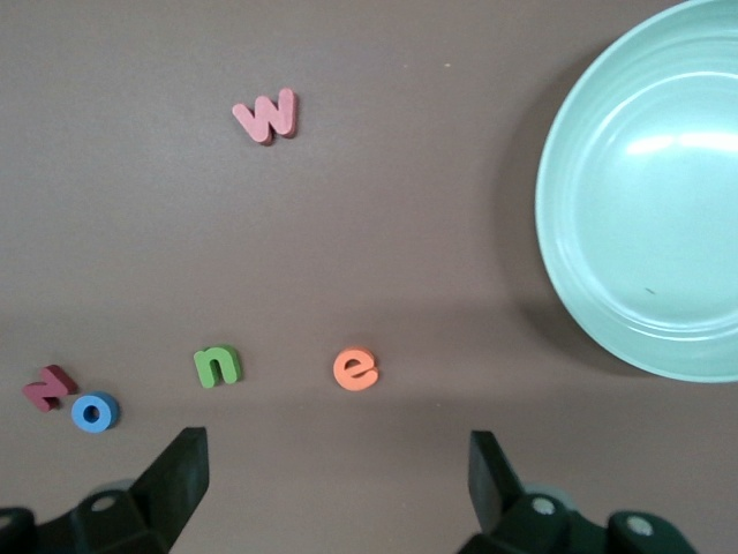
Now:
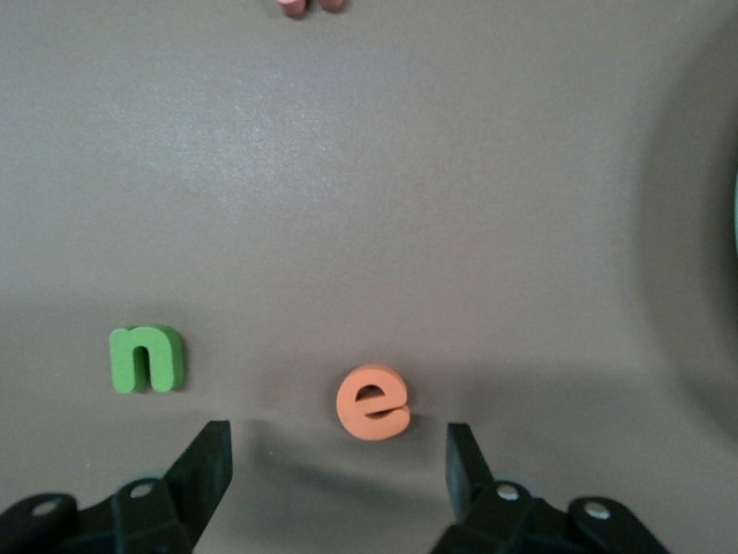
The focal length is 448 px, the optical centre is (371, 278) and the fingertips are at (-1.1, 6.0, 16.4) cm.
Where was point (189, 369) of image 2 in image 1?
[244, 367]
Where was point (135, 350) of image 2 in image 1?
[210, 362]
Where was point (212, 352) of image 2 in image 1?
[256, 355]
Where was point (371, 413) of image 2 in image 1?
[355, 375]
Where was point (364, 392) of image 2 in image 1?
[349, 364]
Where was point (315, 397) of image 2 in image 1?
[321, 370]
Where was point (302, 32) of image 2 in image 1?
[272, 152]
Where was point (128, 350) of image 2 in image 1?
[206, 362]
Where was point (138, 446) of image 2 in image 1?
[223, 417]
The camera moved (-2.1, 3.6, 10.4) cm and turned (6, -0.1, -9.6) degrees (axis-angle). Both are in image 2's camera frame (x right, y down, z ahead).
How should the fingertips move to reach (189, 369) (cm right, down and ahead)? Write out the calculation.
Same point in image 1: (244, 367)
Lens distortion: small
With the camera's turn undone = (244, 367) rotated by (-6, 0.1, 9.6) degrees = (224, 393)
Parallax in x = 224 − 189 = 35 px
Pixels from centre = 224 − 371 = -147 px
Depth = (focal length × move right − pixels from centre × move ahead) / parallax = (448 × (-2.1) − (-147) × 10.4) / 35 = (-940.8 − (-1528.8)) / 35 = 588 / 35 = 16.8 cm
Right of the camera = (x − centre x) × depth / focal length = (189 − 371) × 16.8 / 448 = -6.8 cm
Down from the camera = (y − centre y) × depth / focal length = (369 − 278) × 16.8 / 448 = 3.4 cm
From the fingertips = (right, down, depth) − fingertips = (-6.8, 3.4, 16.8) − (-1.1, 6.0, 16.4) = (-5.7, -2.6, 0.4) cm
Would the fingertips close on that exact spot? no
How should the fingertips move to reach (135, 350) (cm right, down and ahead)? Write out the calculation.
Same point in image 1: (210, 362)
Lens distortion: small
With the camera's turn undone = (210, 362) rotated by (-6, 0.1, 9.6) degrees = (191, 382)
Parallax in x = 191 − 135 = 56 px
Pixels from centre = 191 − 371 = -180 px
Depth = (focal length × move right − pixels from centre × move ahead) / parallax = (448 × (-2.1) − (-180) × 10.4) / 56 = (-940.8 − (-1872)) / 56 = 931.2 / 56 = 16.6 cm
Right of the camera = (x − centre x) × depth / focal length = (135 − 371) × 16.6 / 448 = -8.7 cm
Down from the camera = (y − centre y) × depth / focal length = (350 − 278) × 16.6 / 448 = 2.7 cm
From the fingertips = (right, down, depth) − fingertips = (-8.7, 2.7, 16.6) − (-1.1, 6.0, 16.4) = (-7.6, -3.3, 0.2) cm
Would the fingertips close on that exact spot? no
